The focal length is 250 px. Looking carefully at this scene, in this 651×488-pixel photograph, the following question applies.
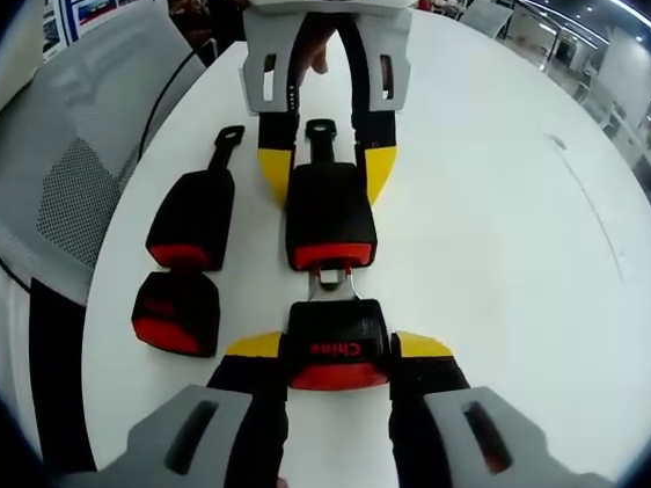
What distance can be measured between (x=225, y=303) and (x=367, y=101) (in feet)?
0.483

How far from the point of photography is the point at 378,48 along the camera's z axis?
0.327 feet

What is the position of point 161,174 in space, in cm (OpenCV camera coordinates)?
(-16.2, -6.7, 19.6)

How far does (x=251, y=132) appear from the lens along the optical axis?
220 mm

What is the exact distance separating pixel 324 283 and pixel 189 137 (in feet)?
0.729

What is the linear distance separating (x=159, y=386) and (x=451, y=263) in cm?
21.3

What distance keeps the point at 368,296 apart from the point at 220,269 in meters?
0.094

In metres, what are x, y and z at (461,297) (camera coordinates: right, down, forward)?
(0.091, 0.037, 0.144)

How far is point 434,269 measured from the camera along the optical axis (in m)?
0.154

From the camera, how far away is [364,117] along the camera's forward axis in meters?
0.129

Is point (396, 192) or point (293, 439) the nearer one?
point (293, 439)

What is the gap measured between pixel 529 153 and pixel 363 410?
0.341 meters

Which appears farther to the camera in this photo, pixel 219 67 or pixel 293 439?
pixel 219 67

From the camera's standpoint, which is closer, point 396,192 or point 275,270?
point 275,270

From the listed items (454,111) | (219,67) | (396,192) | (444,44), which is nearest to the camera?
(396,192)

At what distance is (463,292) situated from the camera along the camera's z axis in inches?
5.74

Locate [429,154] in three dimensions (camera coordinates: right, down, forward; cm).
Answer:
(9.8, -8.4, 20.7)

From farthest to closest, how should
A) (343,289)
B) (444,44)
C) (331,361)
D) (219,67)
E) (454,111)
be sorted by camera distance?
(444,44) > (219,67) > (454,111) > (343,289) > (331,361)

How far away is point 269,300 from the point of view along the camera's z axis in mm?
143

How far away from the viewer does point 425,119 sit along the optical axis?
9.19 inches

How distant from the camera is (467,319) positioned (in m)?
0.137

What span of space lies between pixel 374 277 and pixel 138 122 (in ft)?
1.238

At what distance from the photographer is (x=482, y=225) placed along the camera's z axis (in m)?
0.172
